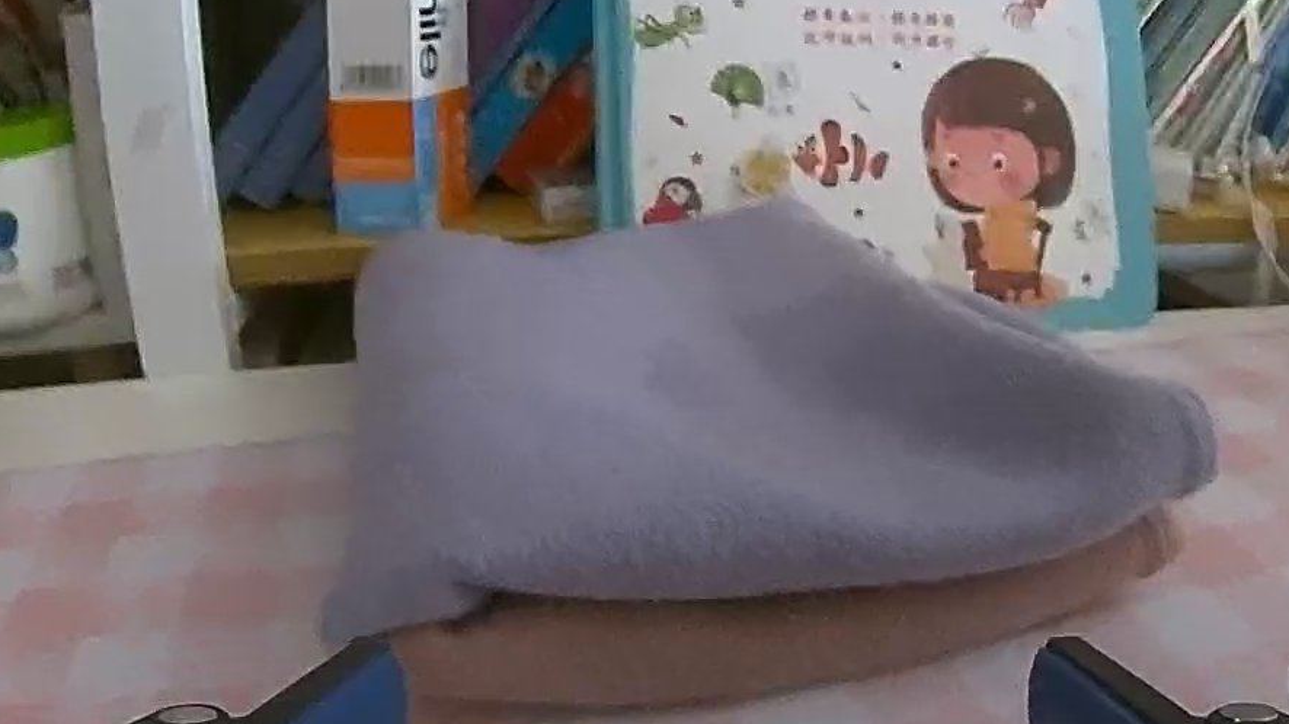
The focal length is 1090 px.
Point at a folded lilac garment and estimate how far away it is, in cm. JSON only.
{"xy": [719, 435], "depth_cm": 22.9}
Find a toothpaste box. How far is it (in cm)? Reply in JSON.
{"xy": [399, 57], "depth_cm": 40.3}
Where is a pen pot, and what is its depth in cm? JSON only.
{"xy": [6, 217], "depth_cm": 41.8}
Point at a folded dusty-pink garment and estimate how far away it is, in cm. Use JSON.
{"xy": [763, 646], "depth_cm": 22.4}
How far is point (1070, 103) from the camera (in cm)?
45.2
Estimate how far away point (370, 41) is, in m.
0.403
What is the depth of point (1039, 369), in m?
0.238
